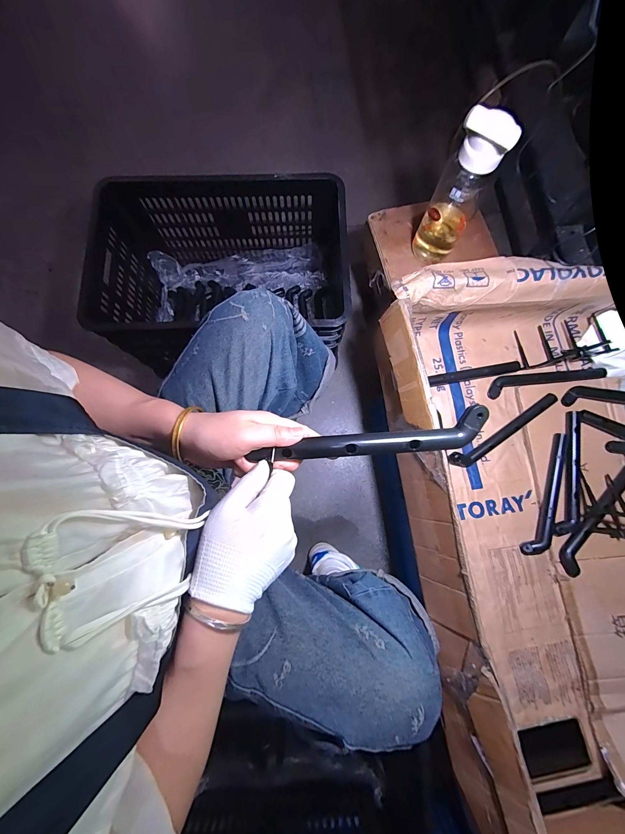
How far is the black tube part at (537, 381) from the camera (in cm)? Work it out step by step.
Endpoints: (487, 391), (605, 369)
Physical size: about 25.3 cm
Size in pixels = sqrt((605 - 487)^2 + (391 - 369)^2) = 120 px
Focal length: about 310 px
Distance = focal length * physical size / size in pixels = 310 * 25.3 / 120 = 65.4 cm
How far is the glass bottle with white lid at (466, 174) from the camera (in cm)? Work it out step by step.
Endpoints: (506, 110), (416, 257)
Physical size: about 32.2 cm
Size in pixels = sqrt((506 - 416)^2 + (257 - 110)^2) = 172 px
Distance = focal length * physical size / size in pixels = 310 * 32.2 / 172 = 58.0 cm
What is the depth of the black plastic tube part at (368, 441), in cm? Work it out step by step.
Endpoints: (248, 461), (488, 415)
Physical size: about 25.0 cm
Size in pixels = sqrt((488 - 248)^2 + (461 - 415)^2) = 244 px
Distance = focal length * physical size / size in pixels = 310 * 25.0 / 244 = 31.8 cm
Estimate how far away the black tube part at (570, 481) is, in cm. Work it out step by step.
Endpoints: (576, 412), (564, 534)
Physical size: about 24.2 cm
Size in pixels = sqrt((576 - 564)^2 + (534 - 412)^2) = 123 px
Distance = focal length * physical size / size in pixels = 310 * 24.2 / 123 = 61.0 cm
